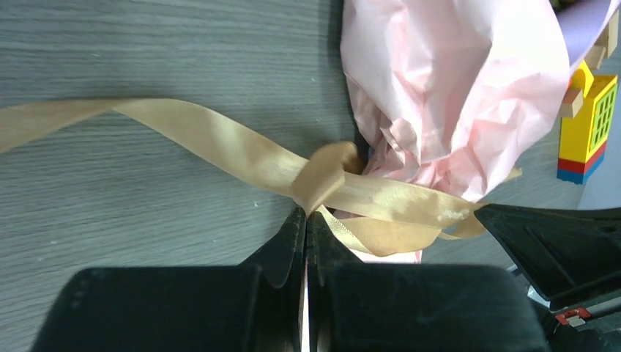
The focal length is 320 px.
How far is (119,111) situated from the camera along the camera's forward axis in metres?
0.14

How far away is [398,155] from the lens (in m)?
0.20

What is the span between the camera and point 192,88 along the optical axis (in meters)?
0.16

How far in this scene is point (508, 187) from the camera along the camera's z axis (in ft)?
1.28

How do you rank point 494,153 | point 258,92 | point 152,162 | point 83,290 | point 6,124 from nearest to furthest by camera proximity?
1. point 83,290
2. point 6,124
3. point 152,162
4. point 258,92
5. point 494,153

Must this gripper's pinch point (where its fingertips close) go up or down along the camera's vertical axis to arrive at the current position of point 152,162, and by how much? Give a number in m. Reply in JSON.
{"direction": "up", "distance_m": 0.026}

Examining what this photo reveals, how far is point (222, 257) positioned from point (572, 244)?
0.24 meters

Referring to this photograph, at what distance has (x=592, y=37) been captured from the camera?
0.18 metres

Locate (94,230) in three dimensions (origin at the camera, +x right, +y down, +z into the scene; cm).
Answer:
(-10.6, 2.6, 15.4)

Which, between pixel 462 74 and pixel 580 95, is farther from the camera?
pixel 580 95

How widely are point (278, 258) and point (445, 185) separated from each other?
6.70 inches

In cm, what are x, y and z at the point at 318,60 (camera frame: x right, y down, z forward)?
(0.5, -7.2, 19.6)

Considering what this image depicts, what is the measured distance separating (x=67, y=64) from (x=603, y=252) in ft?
1.06

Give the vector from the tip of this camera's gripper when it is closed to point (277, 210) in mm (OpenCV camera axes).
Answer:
(-18, 4, 60)

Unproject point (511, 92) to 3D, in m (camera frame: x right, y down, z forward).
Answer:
(0.119, -0.050, 0.186)

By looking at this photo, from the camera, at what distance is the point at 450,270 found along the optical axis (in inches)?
1.33

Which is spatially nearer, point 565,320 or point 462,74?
point 462,74

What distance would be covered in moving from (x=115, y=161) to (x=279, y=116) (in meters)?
0.09

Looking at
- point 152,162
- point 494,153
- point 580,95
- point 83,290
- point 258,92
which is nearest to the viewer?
point 83,290

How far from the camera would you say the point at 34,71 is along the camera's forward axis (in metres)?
0.13

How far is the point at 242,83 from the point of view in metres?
0.17

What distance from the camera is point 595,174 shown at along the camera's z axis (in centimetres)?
57.7

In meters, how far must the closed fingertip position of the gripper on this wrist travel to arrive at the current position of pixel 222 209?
0.06

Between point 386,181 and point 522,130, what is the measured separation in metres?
0.11

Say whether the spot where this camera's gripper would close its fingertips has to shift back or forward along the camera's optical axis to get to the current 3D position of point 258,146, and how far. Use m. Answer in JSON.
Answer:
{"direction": "forward", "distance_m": 0.024}

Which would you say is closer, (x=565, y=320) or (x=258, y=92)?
(x=258, y=92)

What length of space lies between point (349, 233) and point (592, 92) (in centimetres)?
40.6
